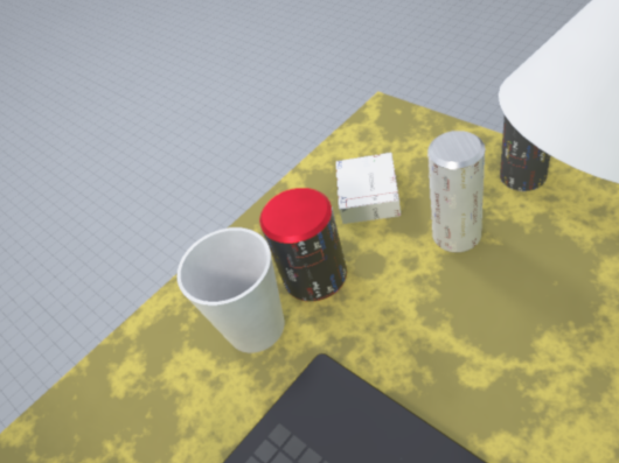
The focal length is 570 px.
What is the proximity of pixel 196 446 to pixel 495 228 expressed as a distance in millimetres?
394

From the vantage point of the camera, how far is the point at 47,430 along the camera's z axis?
0.58 meters

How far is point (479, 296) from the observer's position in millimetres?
586

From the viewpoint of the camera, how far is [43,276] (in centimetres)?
197.4

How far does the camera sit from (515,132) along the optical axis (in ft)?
1.99

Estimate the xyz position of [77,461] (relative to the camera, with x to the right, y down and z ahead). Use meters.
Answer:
(-0.228, 0.227, 0.555)

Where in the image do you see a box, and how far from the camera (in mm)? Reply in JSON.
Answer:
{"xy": [367, 189], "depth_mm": 681}

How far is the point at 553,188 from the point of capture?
661 mm

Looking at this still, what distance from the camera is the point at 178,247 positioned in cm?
193.5

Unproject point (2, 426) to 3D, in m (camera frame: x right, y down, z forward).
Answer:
(-0.872, 0.555, 1.610)

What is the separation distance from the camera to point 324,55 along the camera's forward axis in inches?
99.69

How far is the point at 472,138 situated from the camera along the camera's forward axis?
54.7cm

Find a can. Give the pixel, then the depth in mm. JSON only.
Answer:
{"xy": [457, 189], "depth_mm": 551}

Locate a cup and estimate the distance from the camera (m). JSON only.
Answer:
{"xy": [229, 276], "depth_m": 0.601}
